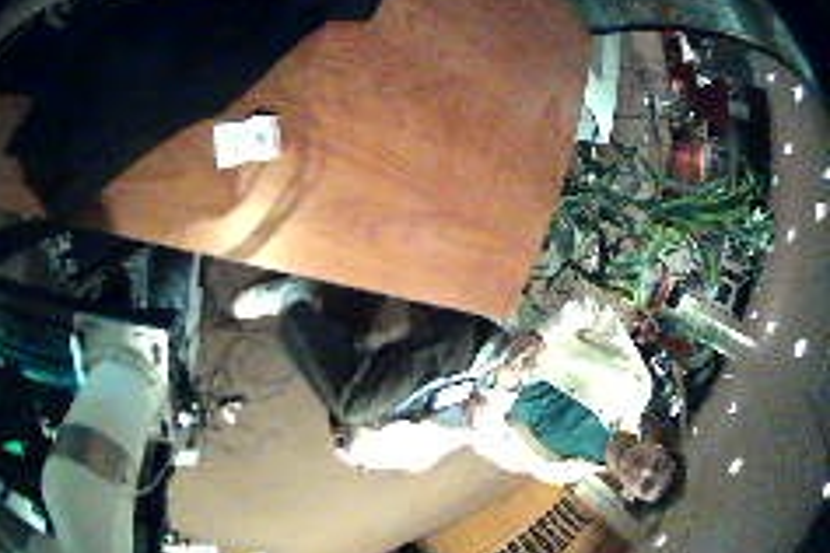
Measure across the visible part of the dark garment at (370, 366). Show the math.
Real span ~ 46.1 cm
Edges: (298, 364), (466, 369)
Span in pixels = sqrt((466 - 298)**2 + (369 - 364)**2) = 168 px
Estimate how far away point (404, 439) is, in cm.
62.9
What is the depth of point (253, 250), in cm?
21.6
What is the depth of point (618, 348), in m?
0.595
